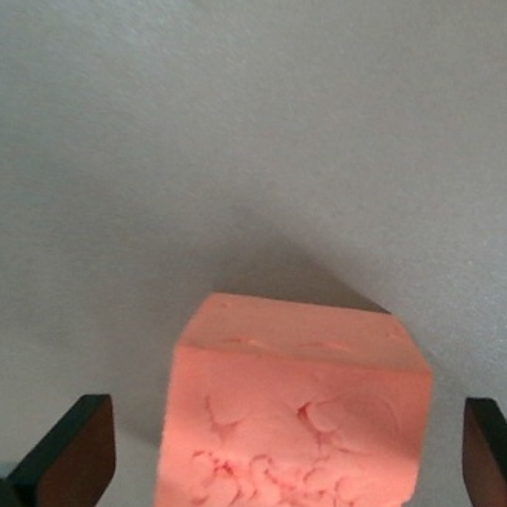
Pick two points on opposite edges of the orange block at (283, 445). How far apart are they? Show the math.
True size ≈ 6.1 cm
Edges: (165, 430), (418, 462)
Apparent size = √((418 - 165)² + (462 - 430)²) = 255 px
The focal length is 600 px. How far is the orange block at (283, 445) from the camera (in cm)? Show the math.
Distance = focal length × true size / apparent size = 600 × 6.1 / 255 = 14.4 cm
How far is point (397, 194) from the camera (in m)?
0.197
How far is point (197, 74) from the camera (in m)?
0.190
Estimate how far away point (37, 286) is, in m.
0.192
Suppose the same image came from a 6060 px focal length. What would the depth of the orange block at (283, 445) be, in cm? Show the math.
Distance = focal length × true size / apparent size = 6060 × 6.1 / 255 = 145.0 cm
